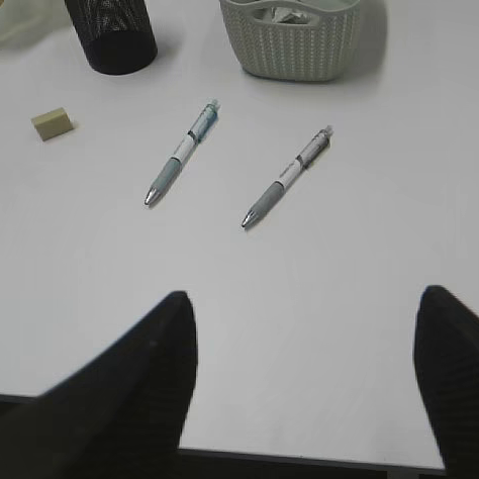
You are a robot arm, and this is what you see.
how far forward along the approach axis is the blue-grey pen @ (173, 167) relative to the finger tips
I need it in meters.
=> 0.336
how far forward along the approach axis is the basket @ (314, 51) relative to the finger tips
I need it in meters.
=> 0.428
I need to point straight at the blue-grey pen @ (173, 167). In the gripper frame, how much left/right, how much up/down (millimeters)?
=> 117 to the left, then 67 down
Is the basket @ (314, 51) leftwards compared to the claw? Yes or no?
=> no
